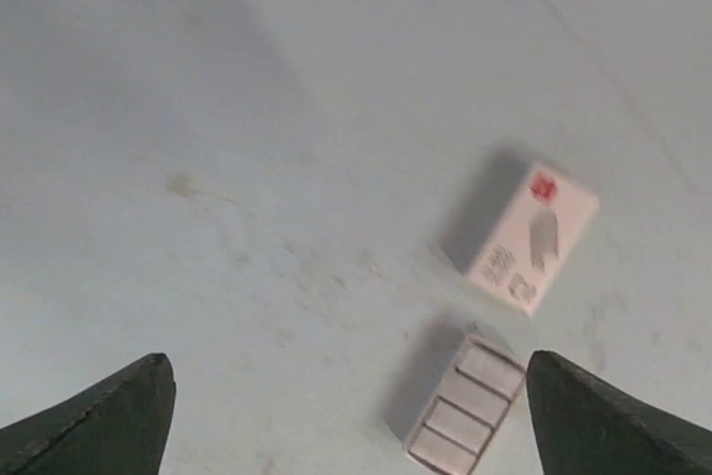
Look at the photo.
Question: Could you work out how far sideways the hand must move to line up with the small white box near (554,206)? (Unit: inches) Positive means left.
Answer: -3.2

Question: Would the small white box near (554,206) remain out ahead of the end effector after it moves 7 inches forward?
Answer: No.

